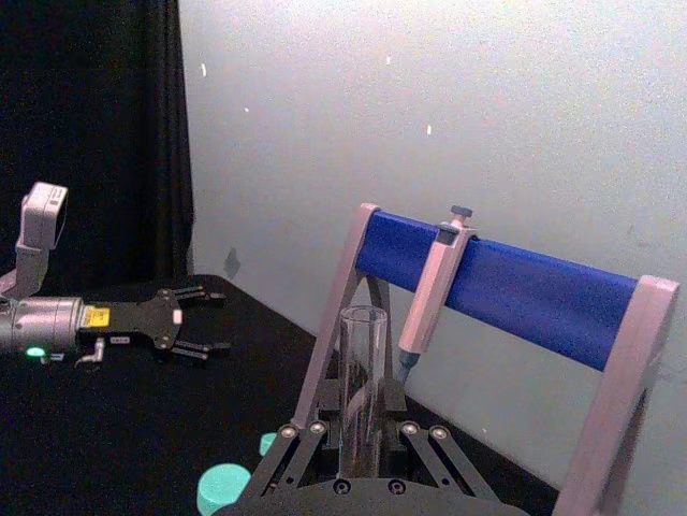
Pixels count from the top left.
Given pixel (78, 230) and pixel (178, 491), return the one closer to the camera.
Pixel (178, 491)
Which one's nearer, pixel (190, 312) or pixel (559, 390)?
Pixel (559, 390)
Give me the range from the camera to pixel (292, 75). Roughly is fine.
~704 mm
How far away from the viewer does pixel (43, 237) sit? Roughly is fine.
~339 mm
